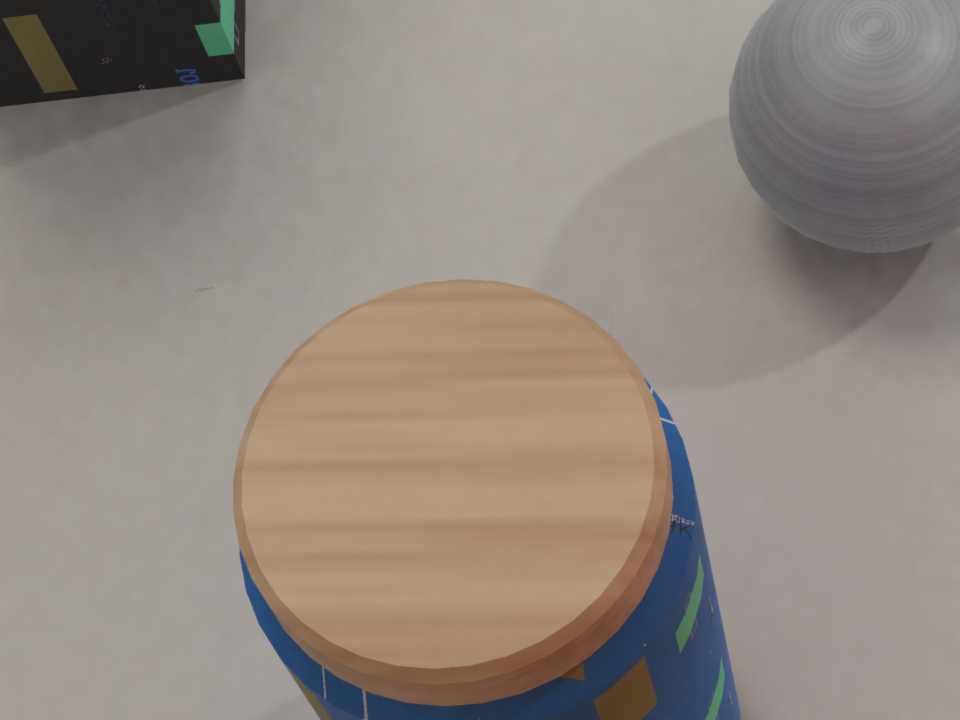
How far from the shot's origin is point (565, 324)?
445 millimetres

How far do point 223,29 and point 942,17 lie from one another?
0.180 metres

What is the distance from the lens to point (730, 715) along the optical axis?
1.741ft

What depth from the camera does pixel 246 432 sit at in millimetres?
446

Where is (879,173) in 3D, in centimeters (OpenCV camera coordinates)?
(8.6, -4.0, 56.4)

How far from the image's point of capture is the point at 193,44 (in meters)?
0.647

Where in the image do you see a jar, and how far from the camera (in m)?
(477, 519), 0.431 m

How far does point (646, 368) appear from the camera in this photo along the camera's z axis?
0.610m

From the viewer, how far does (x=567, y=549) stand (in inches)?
16.79

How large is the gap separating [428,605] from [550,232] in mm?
217

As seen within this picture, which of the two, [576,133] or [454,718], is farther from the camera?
[576,133]

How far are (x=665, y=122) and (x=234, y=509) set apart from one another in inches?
9.10

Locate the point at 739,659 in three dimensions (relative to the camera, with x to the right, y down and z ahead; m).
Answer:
(0.057, 0.066, 0.575)

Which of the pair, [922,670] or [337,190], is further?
[337,190]

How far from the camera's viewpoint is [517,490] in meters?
0.432

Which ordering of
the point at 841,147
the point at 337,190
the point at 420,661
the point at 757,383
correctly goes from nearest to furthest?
the point at 420,661, the point at 841,147, the point at 757,383, the point at 337,190

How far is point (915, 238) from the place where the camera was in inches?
22.89

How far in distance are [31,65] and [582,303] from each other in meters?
0.153
